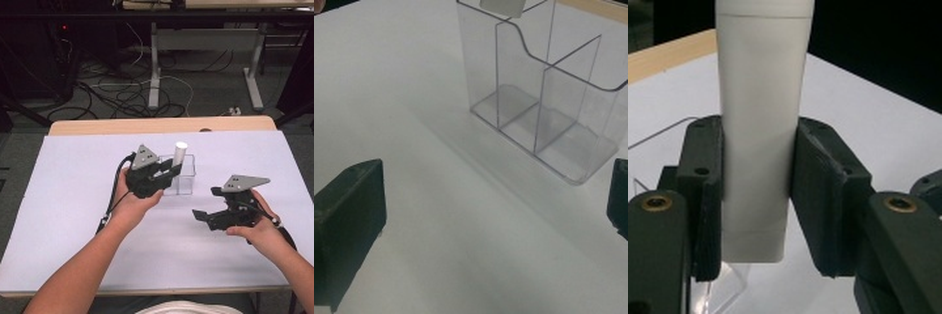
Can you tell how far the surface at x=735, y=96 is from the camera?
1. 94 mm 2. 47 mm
1
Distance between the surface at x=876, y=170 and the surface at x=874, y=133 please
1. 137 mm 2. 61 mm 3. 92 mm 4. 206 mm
2
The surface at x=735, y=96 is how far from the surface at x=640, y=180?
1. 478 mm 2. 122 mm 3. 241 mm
2
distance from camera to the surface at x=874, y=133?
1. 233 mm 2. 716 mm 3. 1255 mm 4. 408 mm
4
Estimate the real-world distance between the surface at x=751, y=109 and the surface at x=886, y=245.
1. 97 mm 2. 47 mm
2
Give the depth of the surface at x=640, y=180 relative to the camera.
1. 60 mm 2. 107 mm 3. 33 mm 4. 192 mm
4
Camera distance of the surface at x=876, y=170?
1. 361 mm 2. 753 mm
1
